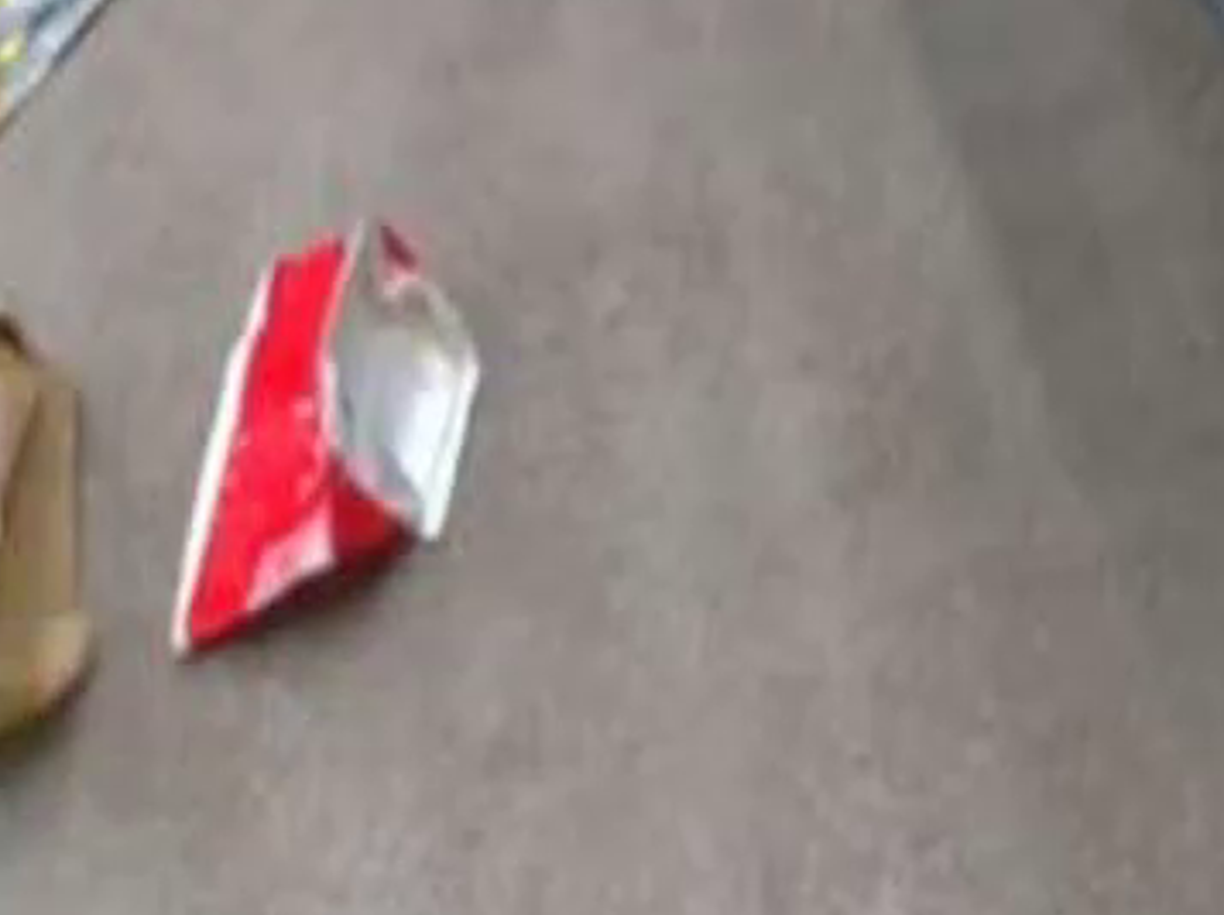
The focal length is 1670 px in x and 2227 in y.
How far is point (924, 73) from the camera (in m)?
0.707
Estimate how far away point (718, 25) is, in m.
0.758
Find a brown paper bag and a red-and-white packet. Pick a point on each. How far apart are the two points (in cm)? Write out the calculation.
Brown paper bag: at (12, 635), depth ~ 58.4 cm
Red-and-white packet: at (334, 457), depth ~ 59.6 cm
Difference across the image ~ 12.1 cm
Depth difference = 59.6 - 58.4 = 1.2 cm
Distance = sqrt(difference across the image**2 + depth difference**2) = sqrt(12.1**2 + 1.2**2) = 12.2 cm
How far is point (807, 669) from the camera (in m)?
0.541
